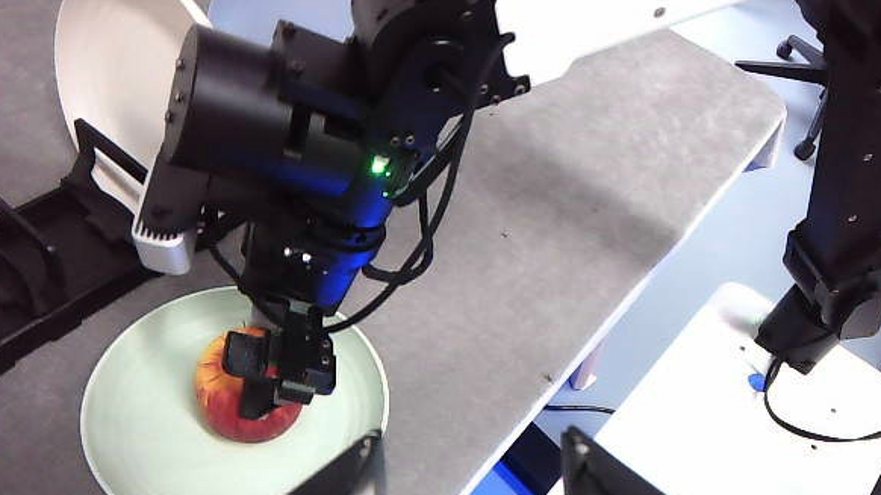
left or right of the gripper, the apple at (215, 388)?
left
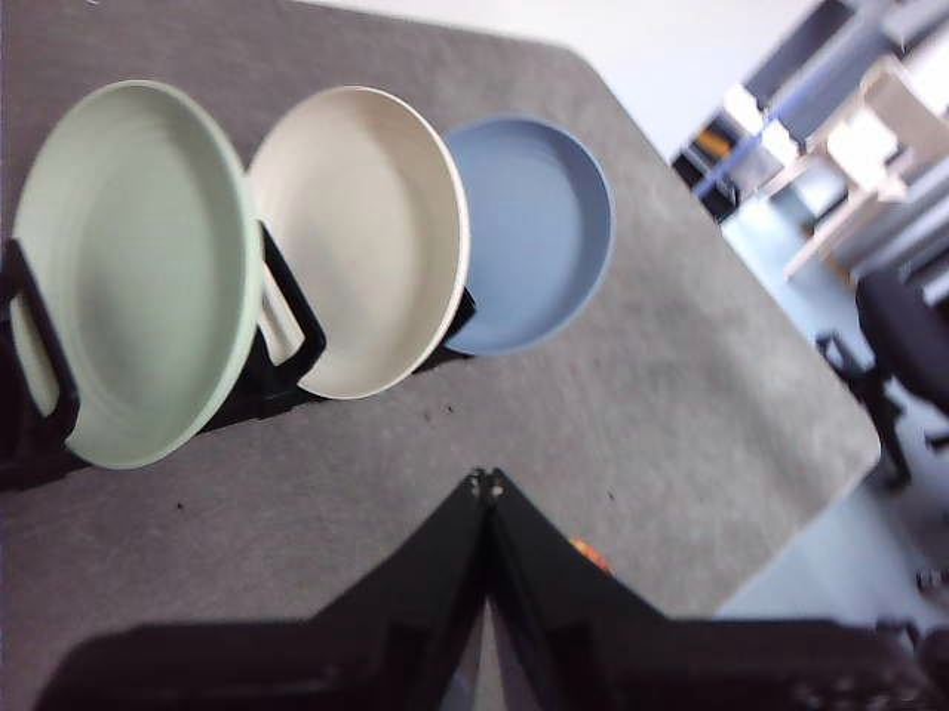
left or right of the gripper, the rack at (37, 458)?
left
